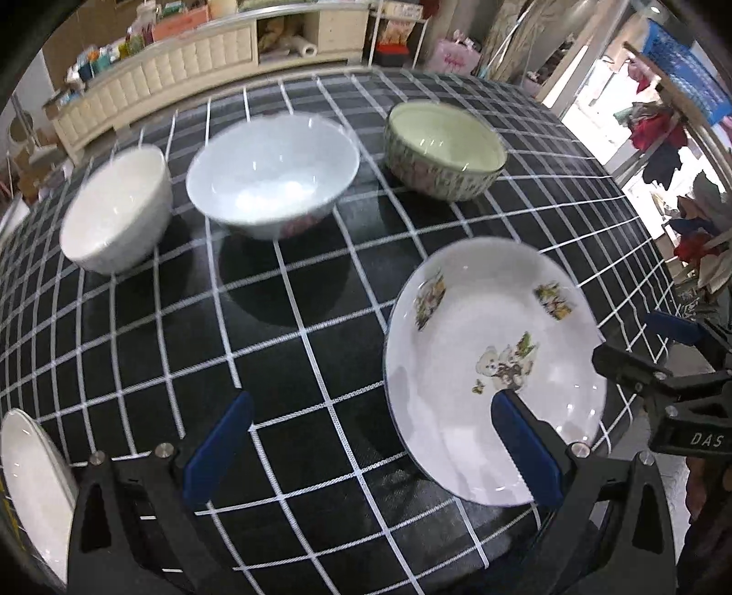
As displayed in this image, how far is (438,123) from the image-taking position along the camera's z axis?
0.721 feet

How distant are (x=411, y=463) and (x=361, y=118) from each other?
0.328 meters

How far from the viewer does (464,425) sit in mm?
157

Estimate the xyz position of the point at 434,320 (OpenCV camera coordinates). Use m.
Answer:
(0.042, 0.009, 0.176)

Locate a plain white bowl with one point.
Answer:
(115, 211)

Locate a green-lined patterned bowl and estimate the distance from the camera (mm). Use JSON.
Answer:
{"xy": [446, 151], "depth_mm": 238}

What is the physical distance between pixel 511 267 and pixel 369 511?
0.192 metres

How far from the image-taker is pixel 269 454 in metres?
0.143

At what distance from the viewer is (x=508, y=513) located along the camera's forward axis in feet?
0.468

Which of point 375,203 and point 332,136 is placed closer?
point 332,136

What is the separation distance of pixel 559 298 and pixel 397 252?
135 mm

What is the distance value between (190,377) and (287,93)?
13.49 inches

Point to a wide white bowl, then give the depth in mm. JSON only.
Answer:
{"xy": [272, 176], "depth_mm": 194}

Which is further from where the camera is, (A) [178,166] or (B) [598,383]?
(A) [178,166]

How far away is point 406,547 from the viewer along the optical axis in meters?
0.130

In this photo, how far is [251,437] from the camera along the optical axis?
145 millimetres

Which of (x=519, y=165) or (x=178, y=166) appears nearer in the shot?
(x=178, y=166)

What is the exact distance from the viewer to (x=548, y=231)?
242 millimetres

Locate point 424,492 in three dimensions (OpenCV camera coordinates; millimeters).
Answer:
(35, 117, 146)

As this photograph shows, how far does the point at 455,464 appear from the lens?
5.42 inches
